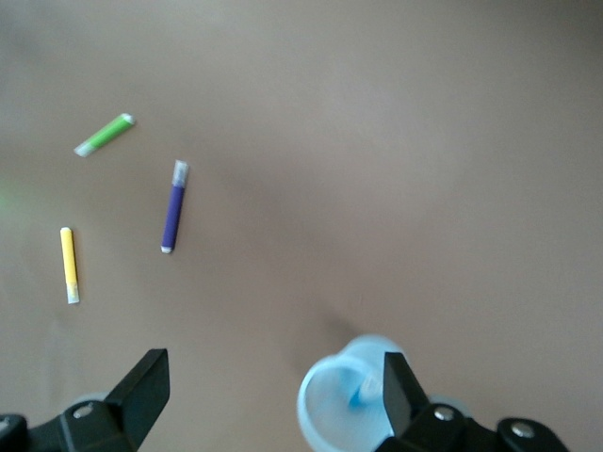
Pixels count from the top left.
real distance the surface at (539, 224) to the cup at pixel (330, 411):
27.2cm.
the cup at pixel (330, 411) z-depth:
36.8cm.
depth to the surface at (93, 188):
61.5cm.
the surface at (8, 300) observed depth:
70.7cm.
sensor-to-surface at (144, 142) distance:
56.8cm.
